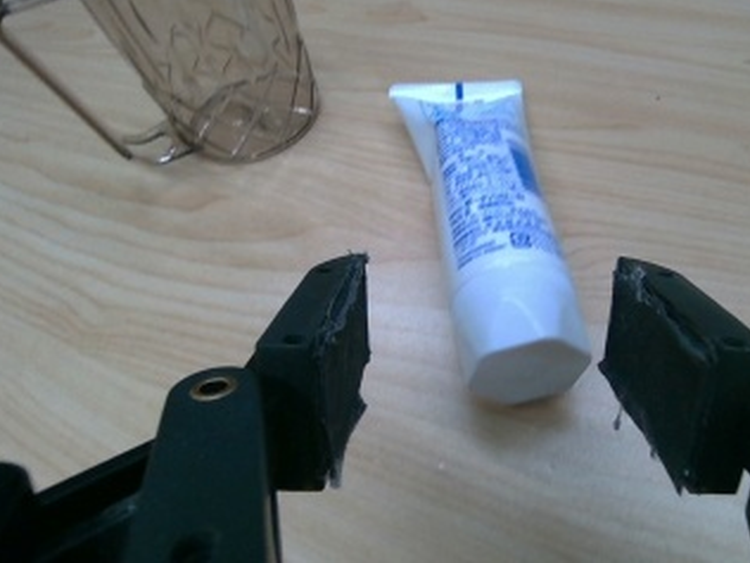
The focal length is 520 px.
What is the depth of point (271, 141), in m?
0.239
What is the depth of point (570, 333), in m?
0.138
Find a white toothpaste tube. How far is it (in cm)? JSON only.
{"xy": [516, 314], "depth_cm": 13.9}
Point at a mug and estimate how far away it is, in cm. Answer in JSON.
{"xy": [212, 46], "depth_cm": 19.5}
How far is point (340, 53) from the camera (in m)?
0.289
